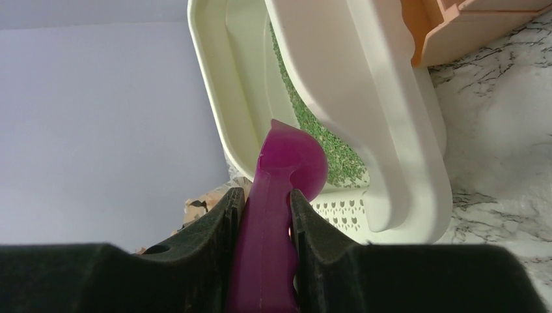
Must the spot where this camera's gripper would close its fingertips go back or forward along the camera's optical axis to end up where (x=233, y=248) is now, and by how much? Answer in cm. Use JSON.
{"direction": "back", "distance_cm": 4.8}

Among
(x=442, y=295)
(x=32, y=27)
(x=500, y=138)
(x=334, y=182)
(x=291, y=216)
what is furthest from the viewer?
(x=32, y=27)

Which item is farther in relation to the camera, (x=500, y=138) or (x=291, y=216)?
(x=500, y=138)

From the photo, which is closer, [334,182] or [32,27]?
[334,182]

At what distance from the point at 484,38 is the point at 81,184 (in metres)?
0.976

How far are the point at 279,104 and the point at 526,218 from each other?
342 millimetres

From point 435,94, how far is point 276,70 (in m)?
0.283

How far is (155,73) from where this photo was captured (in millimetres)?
919

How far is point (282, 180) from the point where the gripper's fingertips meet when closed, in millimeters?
12

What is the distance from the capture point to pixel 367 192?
0.215 meters

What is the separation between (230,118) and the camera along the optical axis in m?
0.406

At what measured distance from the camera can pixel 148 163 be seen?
0.904 m

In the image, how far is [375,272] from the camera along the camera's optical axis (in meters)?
0.032

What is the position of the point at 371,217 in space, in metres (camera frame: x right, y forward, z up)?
(0.072, 0.217, -0.046)

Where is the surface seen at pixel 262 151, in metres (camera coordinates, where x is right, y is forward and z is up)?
(-0.009, 0.176, 0.004)

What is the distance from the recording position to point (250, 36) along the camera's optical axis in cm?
46.2

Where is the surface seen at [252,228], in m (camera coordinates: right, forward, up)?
(-0.010, 0.112, -0.028)

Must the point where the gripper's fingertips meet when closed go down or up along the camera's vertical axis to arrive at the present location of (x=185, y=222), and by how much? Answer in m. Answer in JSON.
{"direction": "down", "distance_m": 0.094}

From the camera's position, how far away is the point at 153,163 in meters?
0.911

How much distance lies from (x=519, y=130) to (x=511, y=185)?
4.3 centimetres

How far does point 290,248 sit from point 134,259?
68mm

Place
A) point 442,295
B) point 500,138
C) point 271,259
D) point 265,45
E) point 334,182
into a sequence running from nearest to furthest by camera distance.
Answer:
point 442,295, point 271,259, point 500,138, point 334,182, point 265,45

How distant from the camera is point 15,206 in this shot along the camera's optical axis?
764 millimetres

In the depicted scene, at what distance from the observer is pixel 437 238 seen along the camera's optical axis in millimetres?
196

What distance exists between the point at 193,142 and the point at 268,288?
0.929 meters

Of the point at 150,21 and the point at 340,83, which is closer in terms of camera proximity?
the point at 340,83

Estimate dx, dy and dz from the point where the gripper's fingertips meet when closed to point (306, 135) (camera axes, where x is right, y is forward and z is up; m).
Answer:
(0.025, 0.039, 0.034)
